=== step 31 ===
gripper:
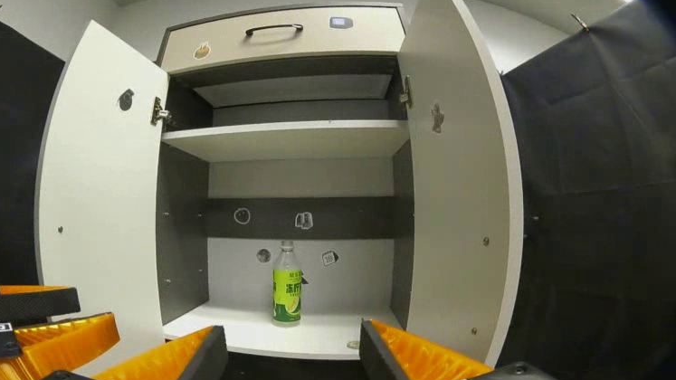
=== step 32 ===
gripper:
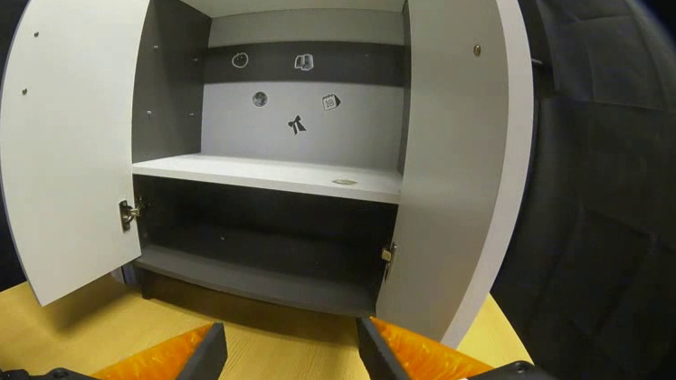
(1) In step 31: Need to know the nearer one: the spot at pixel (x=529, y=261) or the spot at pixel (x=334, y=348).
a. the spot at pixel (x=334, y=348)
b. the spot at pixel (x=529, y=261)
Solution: a
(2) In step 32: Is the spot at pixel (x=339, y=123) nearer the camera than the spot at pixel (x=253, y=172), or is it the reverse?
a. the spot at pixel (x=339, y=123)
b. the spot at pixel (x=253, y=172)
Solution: b
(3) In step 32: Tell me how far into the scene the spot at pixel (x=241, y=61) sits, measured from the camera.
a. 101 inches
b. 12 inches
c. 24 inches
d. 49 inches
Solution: c
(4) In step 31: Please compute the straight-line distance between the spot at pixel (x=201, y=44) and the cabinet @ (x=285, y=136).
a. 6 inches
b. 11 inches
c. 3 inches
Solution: b
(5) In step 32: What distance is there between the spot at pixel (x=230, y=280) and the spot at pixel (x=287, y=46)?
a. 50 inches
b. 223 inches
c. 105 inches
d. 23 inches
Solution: d
